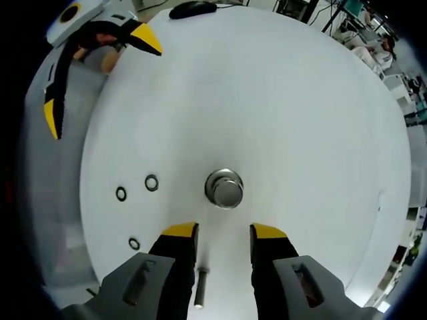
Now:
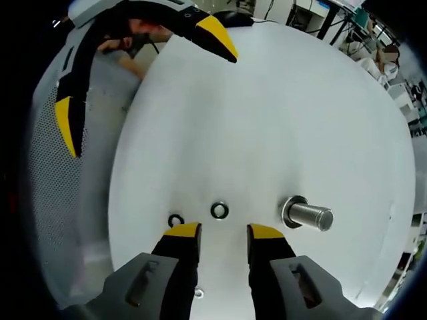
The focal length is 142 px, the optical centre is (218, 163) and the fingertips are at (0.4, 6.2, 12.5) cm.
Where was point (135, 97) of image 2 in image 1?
[102, 89]
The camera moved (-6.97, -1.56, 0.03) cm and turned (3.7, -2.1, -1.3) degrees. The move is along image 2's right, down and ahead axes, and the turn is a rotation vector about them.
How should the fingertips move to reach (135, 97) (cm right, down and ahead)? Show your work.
Match in image 1: (102, 89)
Lens distortion: too large to triangulate
Estimated depth ≈ 17.4 cm
Right of the camera ≈ -12.9 cm
Down from the camera ≈ -10.3 cm
From the fingertips = (right, down, depth) - fingertips = (-12.9, -10.3, 17.4) - (0.4, 6.2, 12.5) = (-13.3, -16.5, 4.9) cm
If I closed now, would that point be between the fingertips? no
